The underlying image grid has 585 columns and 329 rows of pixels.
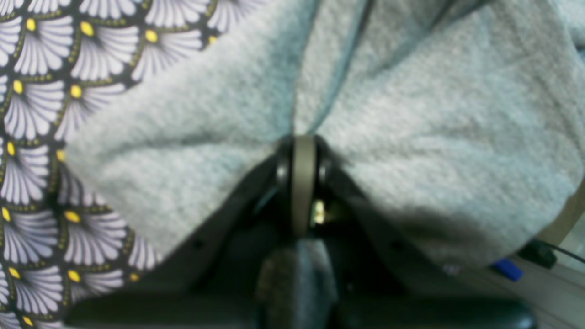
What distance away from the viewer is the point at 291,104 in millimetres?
115

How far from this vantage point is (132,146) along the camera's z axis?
10.4 centimetres

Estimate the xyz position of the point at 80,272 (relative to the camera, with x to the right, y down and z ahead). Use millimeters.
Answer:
(-94, 46, 106)

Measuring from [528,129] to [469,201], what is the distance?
0.050 m

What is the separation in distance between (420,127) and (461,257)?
68 millimetres

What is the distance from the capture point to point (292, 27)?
107 millimetres

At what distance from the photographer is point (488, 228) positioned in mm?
117

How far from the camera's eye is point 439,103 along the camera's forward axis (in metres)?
0.118

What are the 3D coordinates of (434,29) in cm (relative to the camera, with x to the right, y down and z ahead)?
(6.6, -6.6, 11.9)

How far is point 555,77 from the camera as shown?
4.70 inches

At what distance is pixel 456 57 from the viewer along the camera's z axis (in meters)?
0.120

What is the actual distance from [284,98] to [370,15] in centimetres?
5.4

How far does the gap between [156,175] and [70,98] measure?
4.4 cm

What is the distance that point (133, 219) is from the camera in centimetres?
10.7
